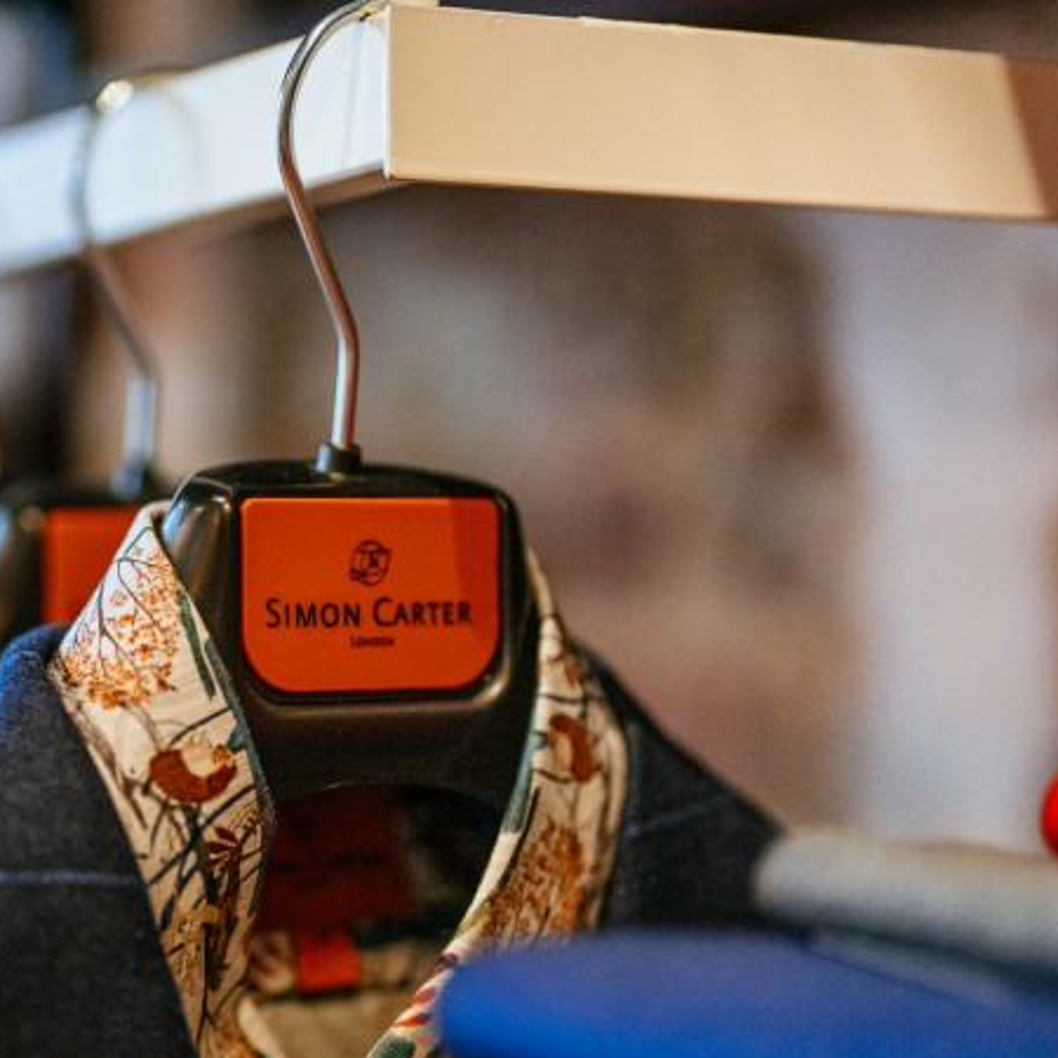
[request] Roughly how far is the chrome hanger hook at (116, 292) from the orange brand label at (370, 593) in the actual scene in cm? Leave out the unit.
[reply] 16.0
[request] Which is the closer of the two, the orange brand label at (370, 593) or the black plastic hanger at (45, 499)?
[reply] orange brand label
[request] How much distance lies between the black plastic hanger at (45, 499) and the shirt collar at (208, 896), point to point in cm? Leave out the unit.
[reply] 14.2
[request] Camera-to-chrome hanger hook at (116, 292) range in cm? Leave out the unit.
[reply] 67.9
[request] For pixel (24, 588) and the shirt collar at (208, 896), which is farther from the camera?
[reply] pixel (24, 588)
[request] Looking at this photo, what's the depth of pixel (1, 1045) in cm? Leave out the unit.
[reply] 49.5
